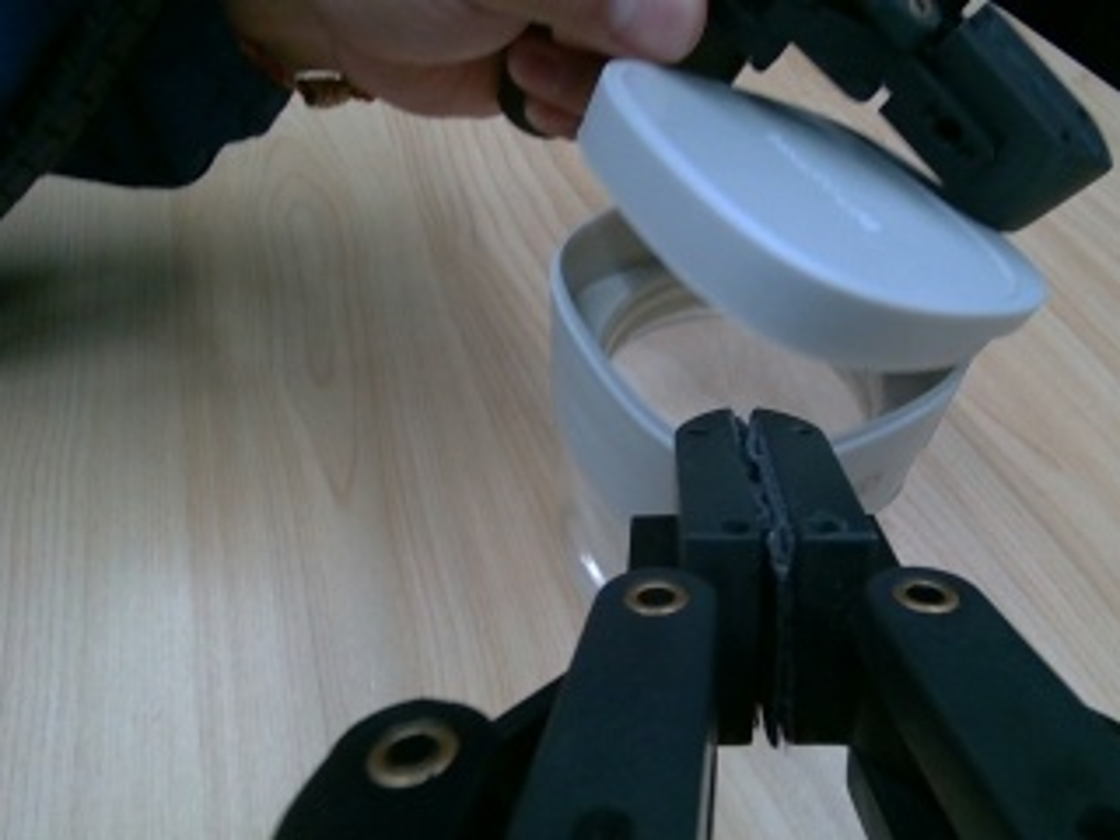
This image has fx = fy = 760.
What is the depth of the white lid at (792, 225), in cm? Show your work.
Actual span ≈ 8.3 cm
Edge pixels: (585, 117), (1000, 335)
Span in the image = √((1000 - 585)² + (335 - 117)²) = 469 px
Depth = focal length · actual span / span in the image = 760 · 8.3 / 469 = 13.4 cm
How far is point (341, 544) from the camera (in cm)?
22.0
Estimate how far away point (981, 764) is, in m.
0.051
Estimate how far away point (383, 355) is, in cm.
26.7
